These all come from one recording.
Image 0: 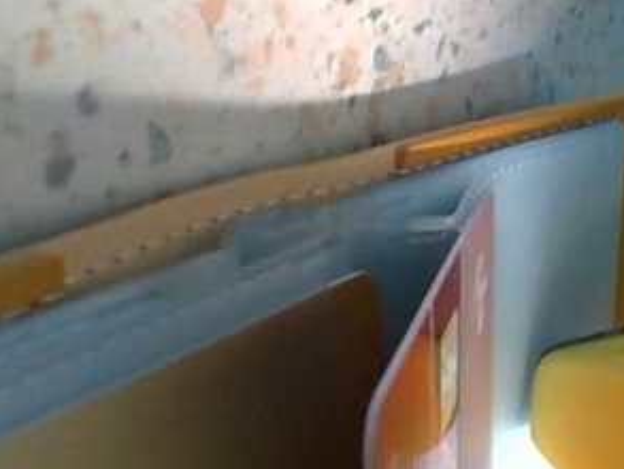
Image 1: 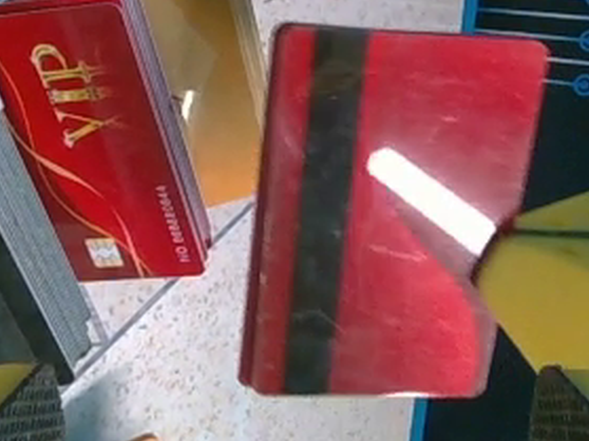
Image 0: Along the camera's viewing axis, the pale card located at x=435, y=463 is 7.6 centimeters out.
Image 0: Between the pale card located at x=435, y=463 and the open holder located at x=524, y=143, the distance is 5.2 centimeters.
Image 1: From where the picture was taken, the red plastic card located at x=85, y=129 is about 18.7 centimeters away.
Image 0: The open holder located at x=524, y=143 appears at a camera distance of 11.1 centimeters.
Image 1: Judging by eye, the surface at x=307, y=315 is 18.1 centimeters from the camera.
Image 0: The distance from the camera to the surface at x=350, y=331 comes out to 8.7 centimeters.
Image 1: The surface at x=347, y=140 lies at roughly 16.5 centimeters from the camera.
